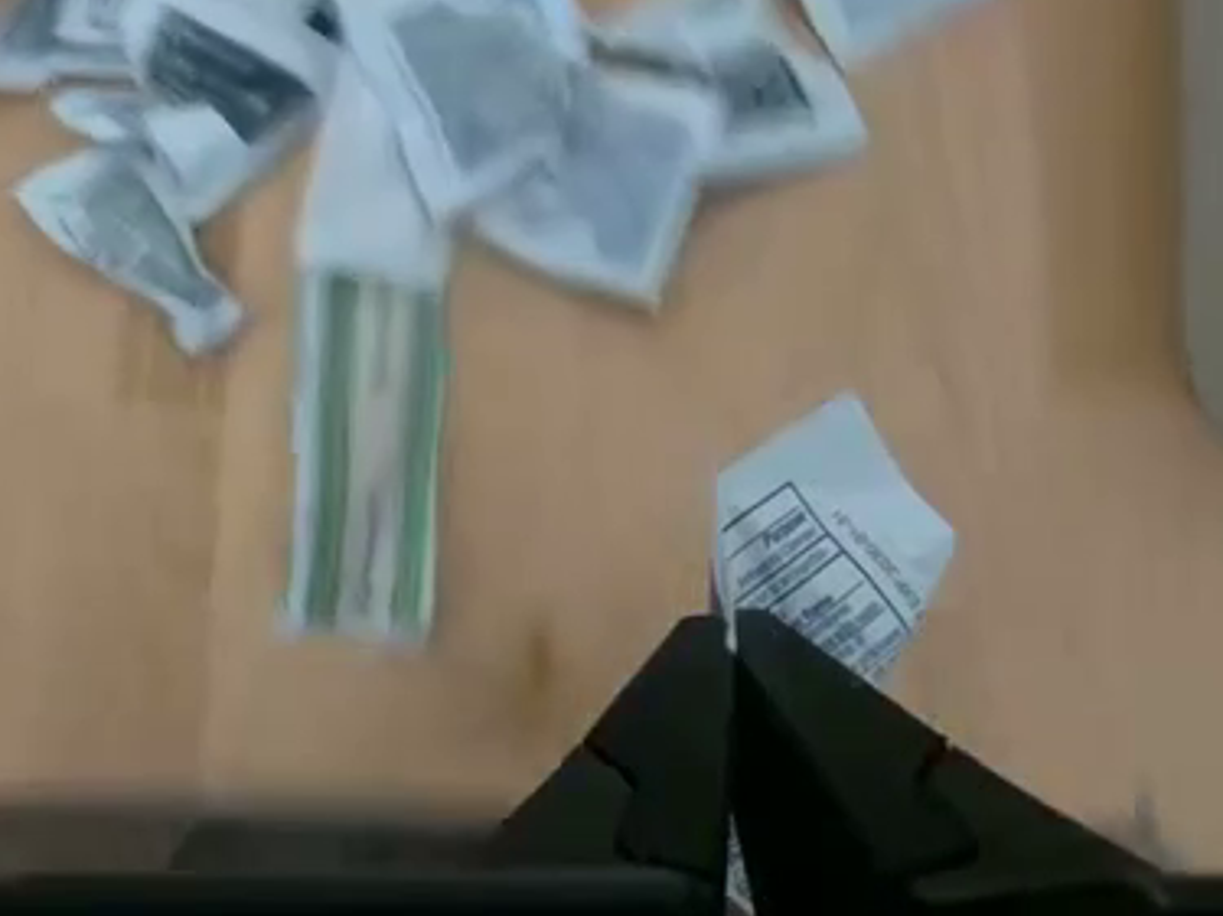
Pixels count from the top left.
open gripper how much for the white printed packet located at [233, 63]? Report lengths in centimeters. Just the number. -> 3.9
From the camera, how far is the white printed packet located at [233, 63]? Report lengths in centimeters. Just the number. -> 24.4
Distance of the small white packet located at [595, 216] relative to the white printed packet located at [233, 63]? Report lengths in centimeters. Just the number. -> 9.2
